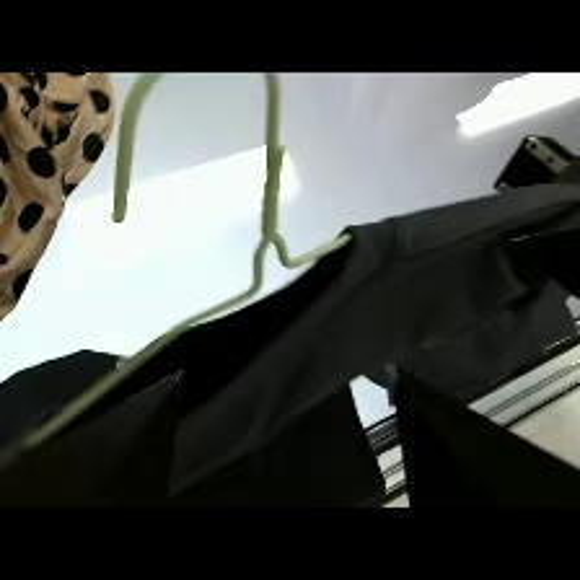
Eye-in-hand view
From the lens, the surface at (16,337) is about fifty-six centimetres away.
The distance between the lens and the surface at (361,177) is seventy centimetres.
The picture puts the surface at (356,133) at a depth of seventy-one centimetres.
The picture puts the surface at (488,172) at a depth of seventy-four centimetres.
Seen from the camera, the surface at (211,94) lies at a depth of sixty-eight centimetres.
